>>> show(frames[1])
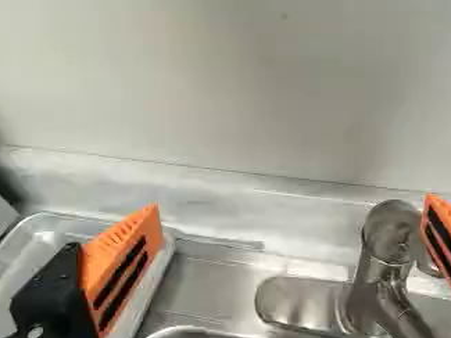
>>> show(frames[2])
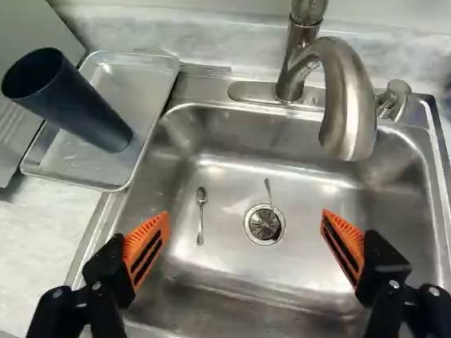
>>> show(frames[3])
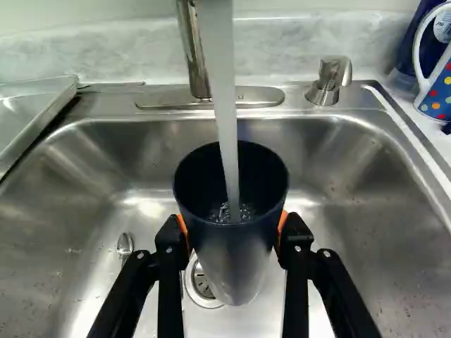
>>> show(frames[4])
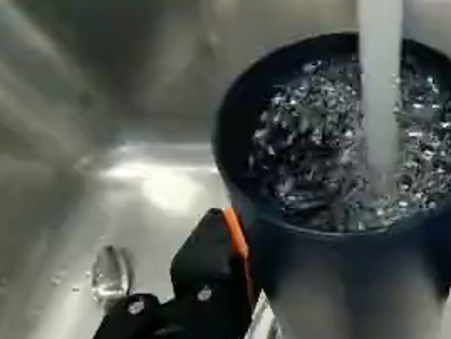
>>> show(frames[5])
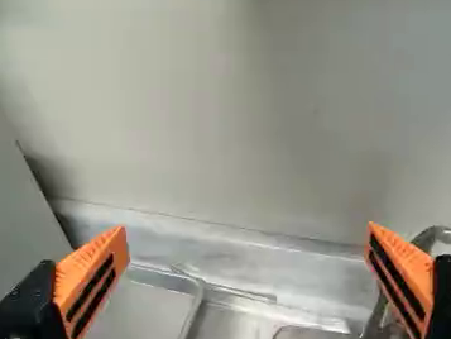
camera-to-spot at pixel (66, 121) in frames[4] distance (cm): 43
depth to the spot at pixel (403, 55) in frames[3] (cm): 27
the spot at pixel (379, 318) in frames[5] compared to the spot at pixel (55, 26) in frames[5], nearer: spot at pixel (379, 318) in frames[5]
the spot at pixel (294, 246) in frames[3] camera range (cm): 12
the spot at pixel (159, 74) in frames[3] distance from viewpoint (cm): 34
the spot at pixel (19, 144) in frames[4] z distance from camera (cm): 41
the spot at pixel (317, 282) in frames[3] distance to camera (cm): 11
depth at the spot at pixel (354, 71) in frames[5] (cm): 30
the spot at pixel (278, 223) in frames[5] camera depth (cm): 45
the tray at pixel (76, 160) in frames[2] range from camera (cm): 42
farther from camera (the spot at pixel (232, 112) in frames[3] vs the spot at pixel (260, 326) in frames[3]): spot at pixel (260, 326) in frames[3]
